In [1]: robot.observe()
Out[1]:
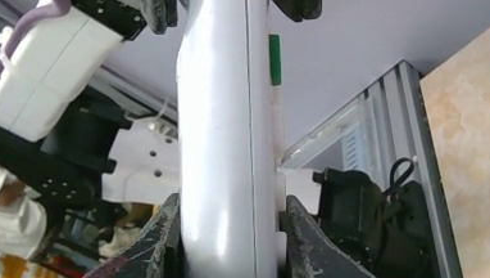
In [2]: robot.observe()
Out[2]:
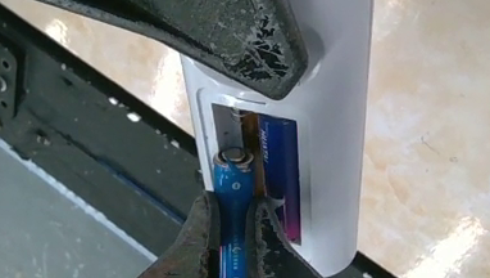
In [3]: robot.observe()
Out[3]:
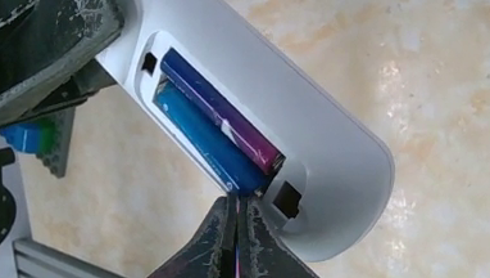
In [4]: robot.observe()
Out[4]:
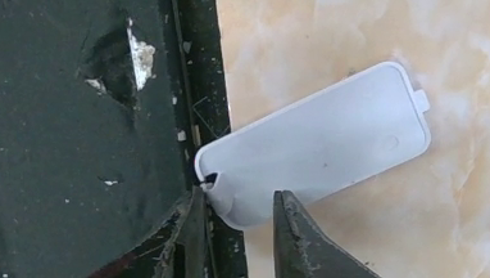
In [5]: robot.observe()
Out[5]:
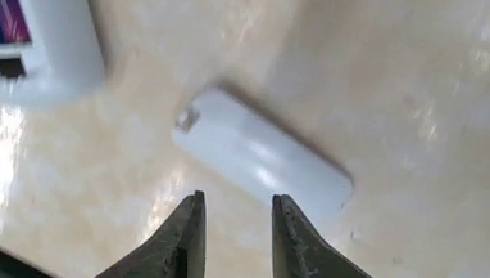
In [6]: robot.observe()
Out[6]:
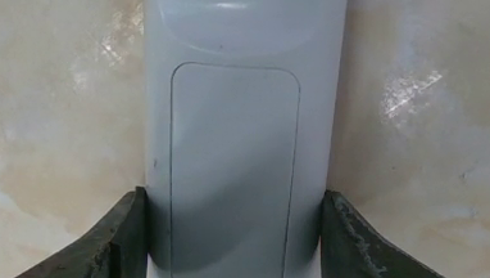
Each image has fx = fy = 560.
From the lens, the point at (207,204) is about 131 mm away.
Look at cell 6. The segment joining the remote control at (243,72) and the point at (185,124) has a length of 18 mm.
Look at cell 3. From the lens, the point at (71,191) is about 649 mm away.
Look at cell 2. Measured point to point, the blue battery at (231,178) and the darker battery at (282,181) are 13 mm apart.
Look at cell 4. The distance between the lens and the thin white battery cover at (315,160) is 151 mm.
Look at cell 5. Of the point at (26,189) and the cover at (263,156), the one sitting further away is the point at (26,189).
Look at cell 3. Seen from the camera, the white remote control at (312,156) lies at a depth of 136 mm.
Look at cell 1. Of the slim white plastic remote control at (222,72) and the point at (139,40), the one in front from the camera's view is the slim white plastic remote control at (222,72).
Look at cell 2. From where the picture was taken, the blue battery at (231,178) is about 139 mm away.
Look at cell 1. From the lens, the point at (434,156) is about 644 mm away.
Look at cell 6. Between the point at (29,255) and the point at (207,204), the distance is 68 mm.
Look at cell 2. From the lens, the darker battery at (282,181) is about 138 mm away.
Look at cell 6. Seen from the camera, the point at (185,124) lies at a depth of 124 mm.
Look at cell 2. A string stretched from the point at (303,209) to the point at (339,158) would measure 19 mm.
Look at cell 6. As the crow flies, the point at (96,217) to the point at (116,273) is 60 mm.
